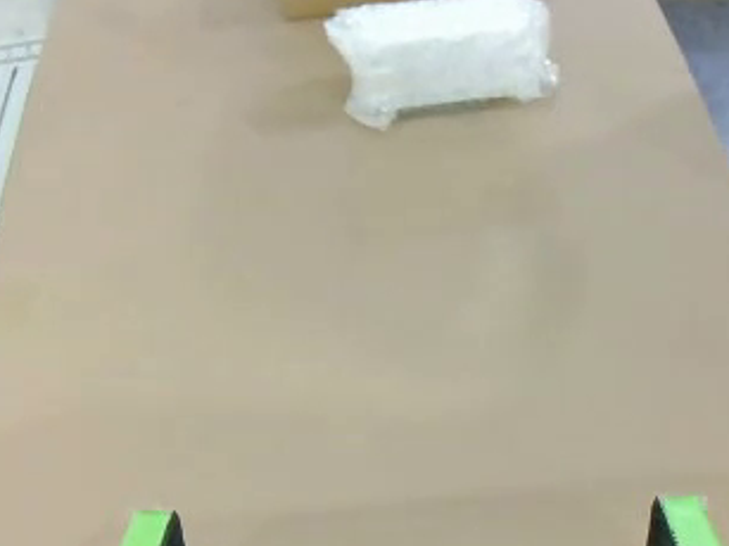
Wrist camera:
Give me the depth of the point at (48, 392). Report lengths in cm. 57.6
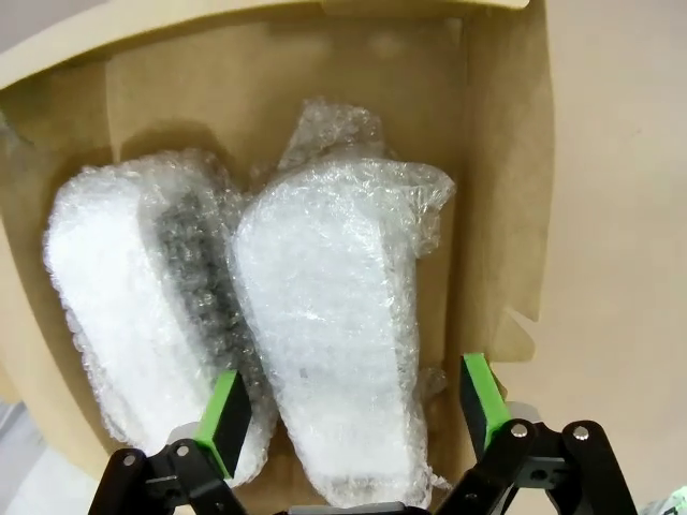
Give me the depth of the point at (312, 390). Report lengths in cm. 13.6
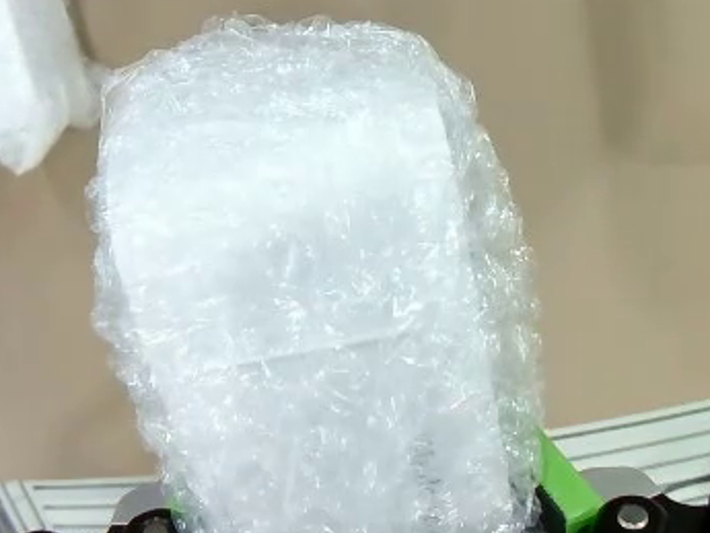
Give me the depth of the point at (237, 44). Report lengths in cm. 9.8
